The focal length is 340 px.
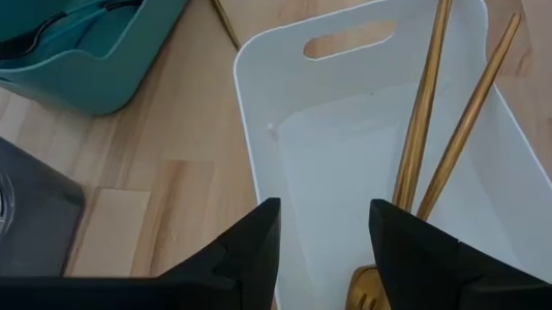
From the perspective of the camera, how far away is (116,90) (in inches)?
10.72

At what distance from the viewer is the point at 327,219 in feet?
0.719

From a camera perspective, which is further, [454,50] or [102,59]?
[102,59]

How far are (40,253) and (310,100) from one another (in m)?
0.214

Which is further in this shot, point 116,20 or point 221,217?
point 116,20

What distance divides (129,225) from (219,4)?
0.210m

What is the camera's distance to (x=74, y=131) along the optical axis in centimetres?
28.9

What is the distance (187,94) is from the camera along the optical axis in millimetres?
283

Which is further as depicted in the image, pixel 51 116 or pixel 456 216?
pixel 51 116

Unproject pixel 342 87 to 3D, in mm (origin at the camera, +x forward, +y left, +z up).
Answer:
(238, -48, 49)

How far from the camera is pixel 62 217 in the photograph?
0.817 feet

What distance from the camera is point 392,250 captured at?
0.277 feet

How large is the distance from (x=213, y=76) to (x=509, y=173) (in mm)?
226

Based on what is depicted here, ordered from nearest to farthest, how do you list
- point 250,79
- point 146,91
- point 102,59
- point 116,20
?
point 250,79 → point 102,59 → point 146,91 → point 116,20

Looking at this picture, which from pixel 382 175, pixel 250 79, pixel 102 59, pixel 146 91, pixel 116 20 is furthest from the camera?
pixel 116 20

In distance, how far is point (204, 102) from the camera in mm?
277

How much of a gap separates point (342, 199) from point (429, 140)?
7.5 cm

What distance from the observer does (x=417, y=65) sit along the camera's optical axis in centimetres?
22.7

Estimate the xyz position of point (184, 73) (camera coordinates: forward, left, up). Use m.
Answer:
(0.292, 0.077, 0.069)

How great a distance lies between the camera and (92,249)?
9.61 inches

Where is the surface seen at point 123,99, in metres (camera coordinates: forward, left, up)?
(0.281, 0.123, 0.045)

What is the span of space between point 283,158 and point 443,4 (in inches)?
5.39

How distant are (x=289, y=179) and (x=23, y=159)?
17.0cm
